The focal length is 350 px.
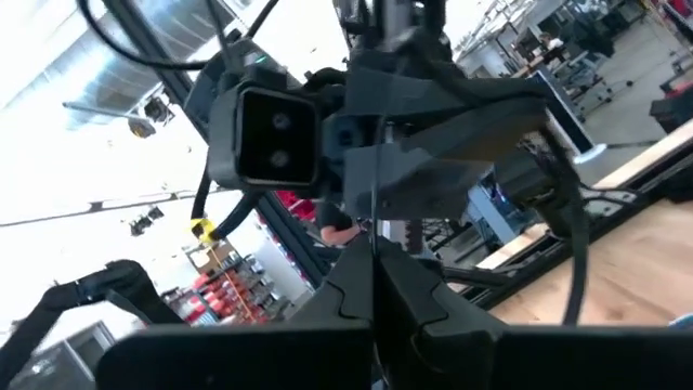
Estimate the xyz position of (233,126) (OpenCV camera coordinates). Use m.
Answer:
(-0.048, -0.030, 0.153)

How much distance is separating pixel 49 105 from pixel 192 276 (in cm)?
218.8

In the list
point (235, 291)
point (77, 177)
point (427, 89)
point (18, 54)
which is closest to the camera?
point (427, 89)

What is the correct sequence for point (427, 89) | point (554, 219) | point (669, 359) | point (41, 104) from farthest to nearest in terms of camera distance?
point (41, 104) → point (554, 219) → point (427, 89) → point (669, 359)

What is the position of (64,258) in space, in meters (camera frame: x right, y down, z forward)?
(-2.842, 0.654, 3.547)

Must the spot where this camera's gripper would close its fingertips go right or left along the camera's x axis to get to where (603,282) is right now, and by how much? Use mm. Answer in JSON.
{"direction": "right", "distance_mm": 303}

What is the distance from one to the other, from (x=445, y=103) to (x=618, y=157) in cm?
339.6

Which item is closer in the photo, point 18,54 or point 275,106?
point 275,106

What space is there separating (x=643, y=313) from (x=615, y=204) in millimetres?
228

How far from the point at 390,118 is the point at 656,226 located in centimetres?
49.1

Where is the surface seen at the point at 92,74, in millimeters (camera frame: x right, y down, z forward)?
(-2021, -968, 2806)

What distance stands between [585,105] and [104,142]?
5424mm

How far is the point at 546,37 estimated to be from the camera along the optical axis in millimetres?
4325

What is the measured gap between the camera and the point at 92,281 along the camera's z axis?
42.3 cm

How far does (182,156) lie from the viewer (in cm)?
416.8

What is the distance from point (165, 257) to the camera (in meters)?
4.022

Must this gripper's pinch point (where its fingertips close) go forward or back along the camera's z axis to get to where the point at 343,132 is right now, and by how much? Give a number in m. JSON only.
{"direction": "forward", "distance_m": 0.050}

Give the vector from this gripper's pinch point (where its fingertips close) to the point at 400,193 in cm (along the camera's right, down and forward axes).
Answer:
(1.3, -1.9, 3.4)

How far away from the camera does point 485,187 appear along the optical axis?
8.677ft

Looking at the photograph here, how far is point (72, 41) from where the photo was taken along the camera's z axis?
2.490 m

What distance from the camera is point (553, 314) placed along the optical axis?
426mm

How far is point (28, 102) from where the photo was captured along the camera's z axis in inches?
104.41

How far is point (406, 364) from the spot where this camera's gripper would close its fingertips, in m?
0.041

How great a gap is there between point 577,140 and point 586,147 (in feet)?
0.324

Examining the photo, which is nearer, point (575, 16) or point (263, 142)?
point (263, 142)

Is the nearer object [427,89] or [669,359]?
[669,359]

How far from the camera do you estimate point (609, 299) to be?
38.7cm
